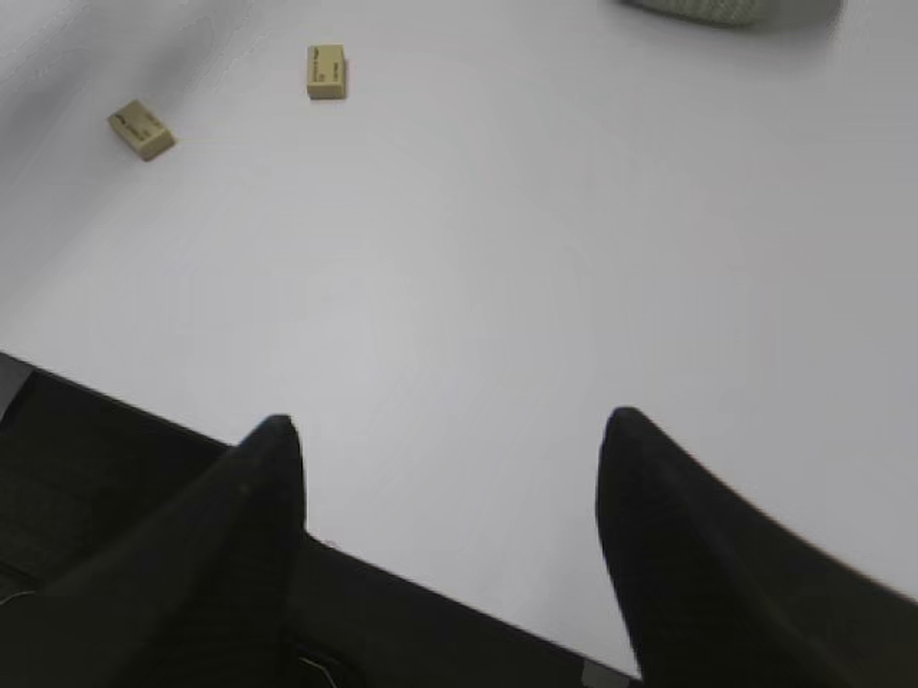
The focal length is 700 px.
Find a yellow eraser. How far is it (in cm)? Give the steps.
Pixel: (132, 122)
Endpoints: (122, 109), (161, 151)
Apparent size = √((161 − 122)² + (151 − 109)²) = 57 px
Physical size ≈ 3.3 cm
Depth = focal length × physical size ÷ apparent size = 700 × 3.3 ÷ 57 = 40.5 cm
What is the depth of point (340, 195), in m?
0.40
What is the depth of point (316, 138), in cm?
41.3
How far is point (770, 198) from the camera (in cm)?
39.5
